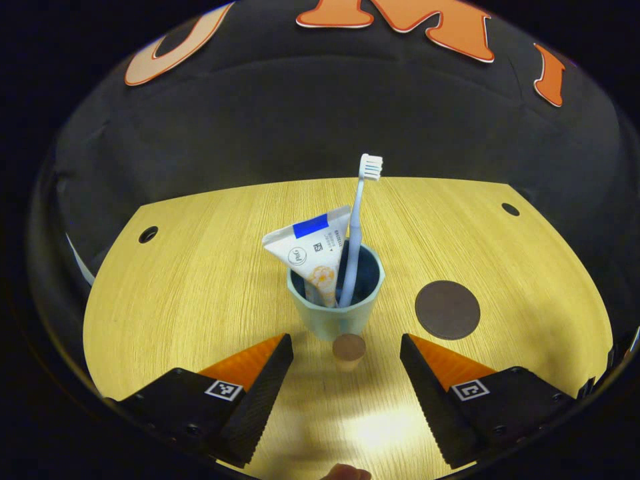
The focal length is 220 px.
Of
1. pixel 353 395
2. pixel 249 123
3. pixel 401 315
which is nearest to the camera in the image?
pixel 353 395

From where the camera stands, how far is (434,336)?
0.704ft

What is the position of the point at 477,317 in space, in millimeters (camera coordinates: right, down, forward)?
(217, 125, 221)

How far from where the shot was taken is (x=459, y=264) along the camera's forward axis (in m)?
0.301

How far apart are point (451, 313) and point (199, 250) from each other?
1.455 feet

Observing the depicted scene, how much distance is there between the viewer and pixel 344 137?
15.92 inches

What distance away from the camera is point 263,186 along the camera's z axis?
1.662 ft

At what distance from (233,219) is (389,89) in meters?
0.444

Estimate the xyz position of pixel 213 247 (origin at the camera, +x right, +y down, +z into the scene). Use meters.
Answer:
(-0.206, 0.015, 0.373)

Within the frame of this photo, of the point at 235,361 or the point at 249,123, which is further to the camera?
the point at 249,123

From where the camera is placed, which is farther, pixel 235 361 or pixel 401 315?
pixel 401 315

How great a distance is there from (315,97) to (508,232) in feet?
1.731

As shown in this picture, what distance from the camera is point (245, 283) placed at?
1.014ft

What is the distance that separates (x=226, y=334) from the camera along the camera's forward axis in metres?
0.245

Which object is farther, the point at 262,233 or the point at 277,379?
the point at 262,233

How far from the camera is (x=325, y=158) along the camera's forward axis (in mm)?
444

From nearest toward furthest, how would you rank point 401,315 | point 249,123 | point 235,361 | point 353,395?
point 235,361 → point 353,395 → point 401,315 → point 249,123

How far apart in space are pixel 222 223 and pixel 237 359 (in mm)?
378

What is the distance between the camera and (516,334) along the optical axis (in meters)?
0.182

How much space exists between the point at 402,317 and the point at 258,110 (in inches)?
18.51

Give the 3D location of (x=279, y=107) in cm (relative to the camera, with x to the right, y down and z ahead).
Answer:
(-8.9, -28.9, 33.2)

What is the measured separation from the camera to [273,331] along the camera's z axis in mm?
247

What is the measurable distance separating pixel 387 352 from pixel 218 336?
8.72 inches
